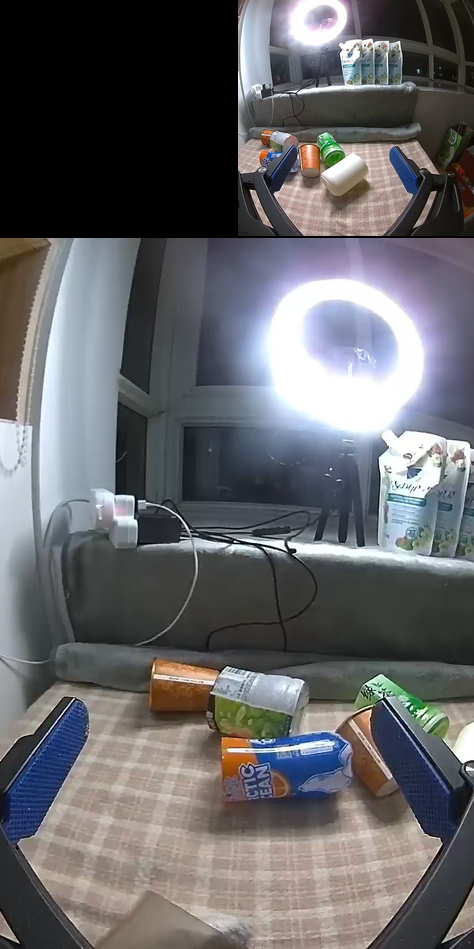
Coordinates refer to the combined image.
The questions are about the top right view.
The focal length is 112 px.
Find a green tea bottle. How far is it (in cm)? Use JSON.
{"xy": [331, 151], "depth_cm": 28.8}
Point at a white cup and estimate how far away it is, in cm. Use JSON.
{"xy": [345, 174], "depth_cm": 21.2}
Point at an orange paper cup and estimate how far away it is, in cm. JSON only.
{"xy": [309, 161], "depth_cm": 26.3}
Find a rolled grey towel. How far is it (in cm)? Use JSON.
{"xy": [351, 132], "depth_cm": 41.0}
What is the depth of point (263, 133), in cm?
38.4
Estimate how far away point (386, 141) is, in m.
0.39
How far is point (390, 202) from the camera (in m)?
0.17
